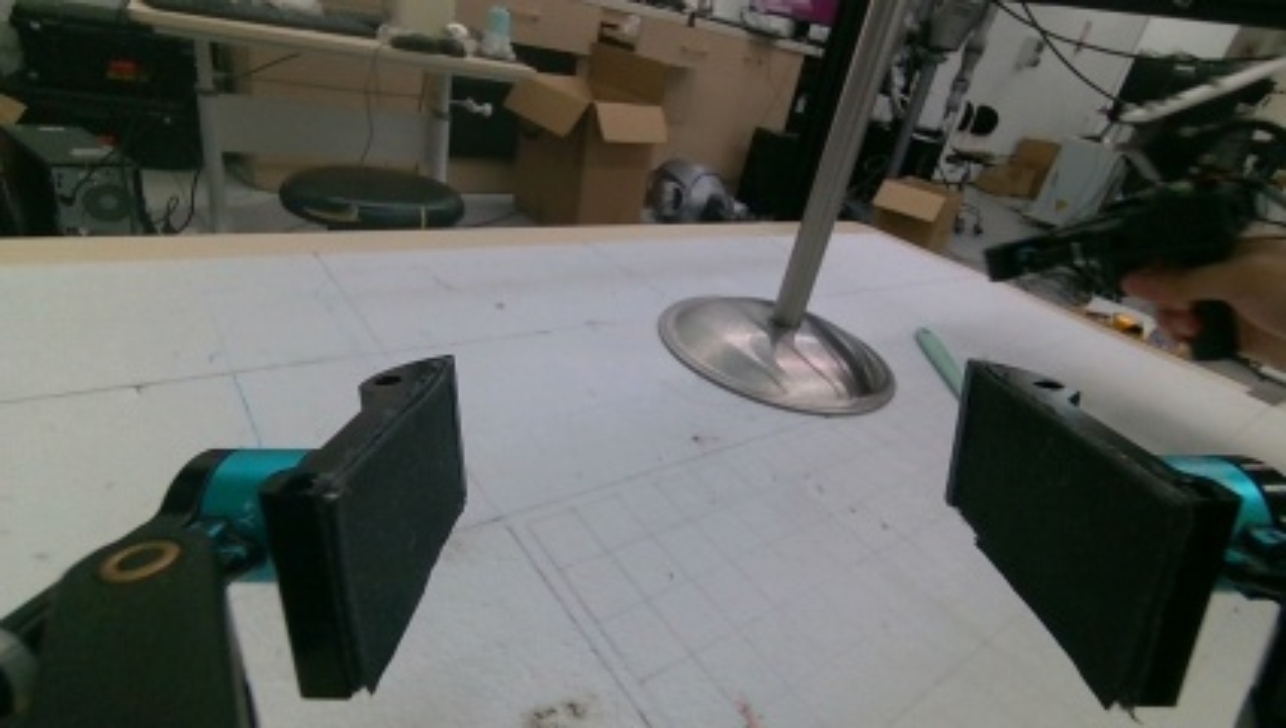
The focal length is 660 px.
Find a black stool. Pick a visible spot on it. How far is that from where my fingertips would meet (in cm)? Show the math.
Where the fingertips would meet: pixel (699, 406), depth ≈ 11.4 cm
Black stool: pixel (347, 195), depth ≈ 112.0 cm
Forward = object depth - fingertip depth = 112.0 - 11.4 = 100.6 cm
Right of the fingertips ≈ -51.6 cm
Down from the fingertips ≈ -29.4 cm
Total distance = sqrt(forward^2 + right^2 + down^2) = sqrt(100.6^2 + (-51.6)^2 + (-29.4)^2) = 116.8 cm
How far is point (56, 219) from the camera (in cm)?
131.1
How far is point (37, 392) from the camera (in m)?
0.249
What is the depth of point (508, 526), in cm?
23.6
